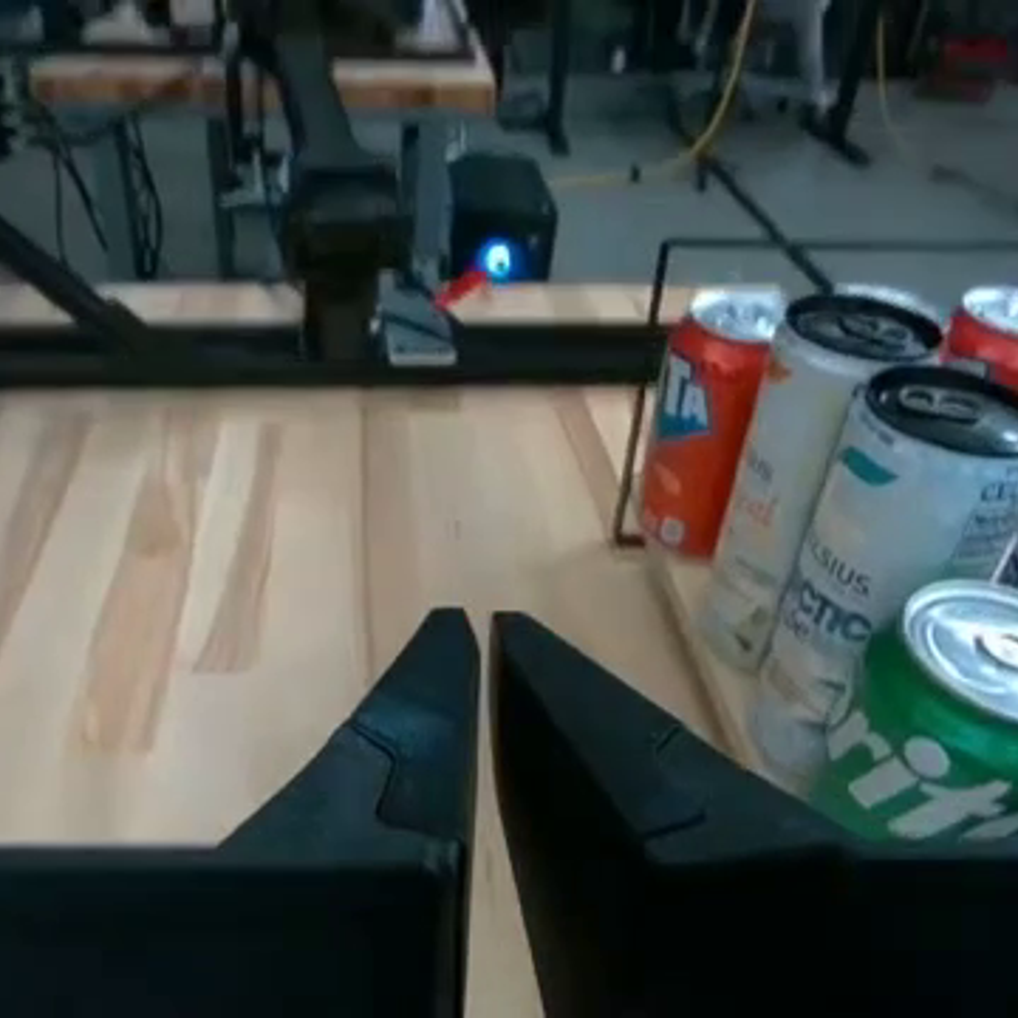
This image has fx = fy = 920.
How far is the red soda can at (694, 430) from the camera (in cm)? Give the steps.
Actual span ≈ 12.6 cm
Opposite edges: (661, 545), (736, 290)
Span in the image = √((736 - 661)² + (545 - 290)²) = 266 px
Distance = focal length · actual span / span in the image = 920 · 12.6 / 266 = 43.6 cm
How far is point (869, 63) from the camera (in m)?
4.543
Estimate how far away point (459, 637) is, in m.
0.097
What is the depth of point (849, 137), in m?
4.194
